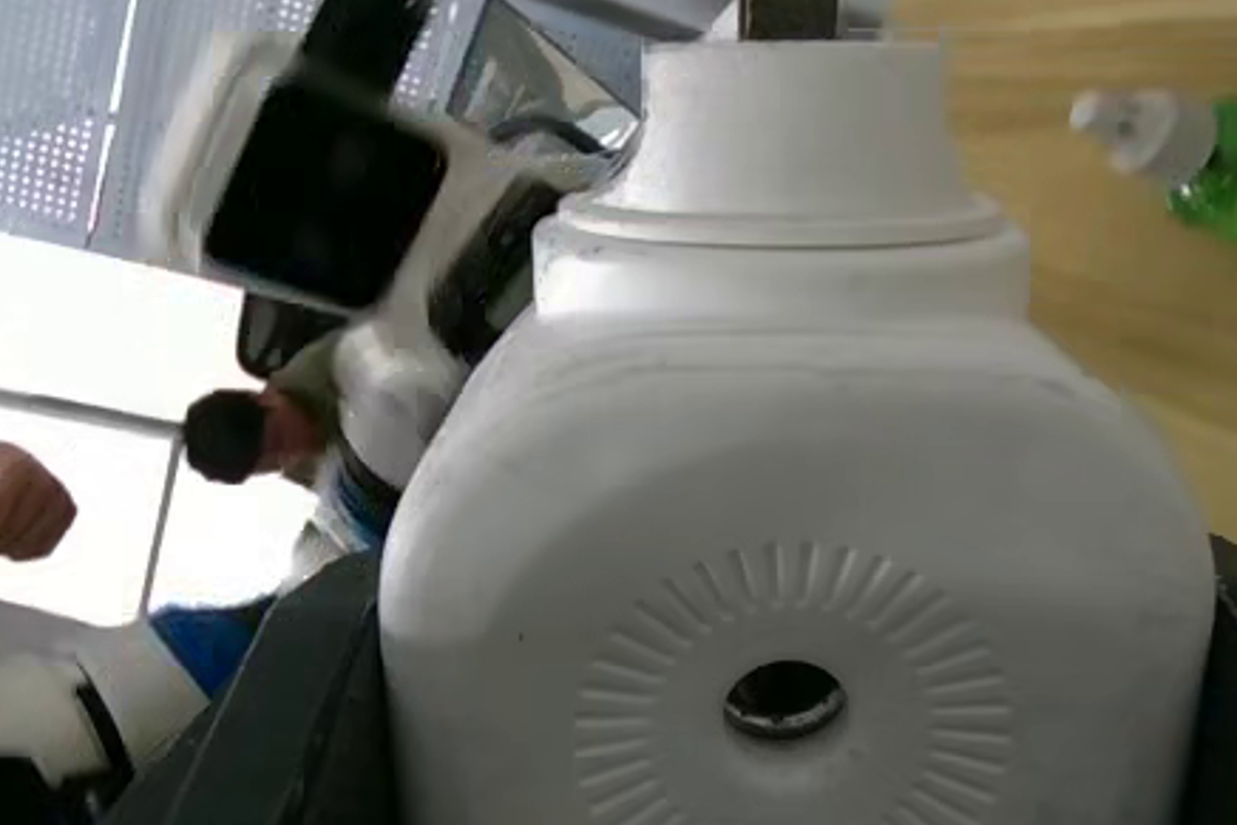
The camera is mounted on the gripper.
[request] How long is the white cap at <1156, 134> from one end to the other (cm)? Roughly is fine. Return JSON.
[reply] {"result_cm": 5}
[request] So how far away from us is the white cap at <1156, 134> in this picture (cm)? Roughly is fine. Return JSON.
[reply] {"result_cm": 33}
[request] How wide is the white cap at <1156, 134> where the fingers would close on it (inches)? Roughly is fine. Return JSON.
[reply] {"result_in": 1}
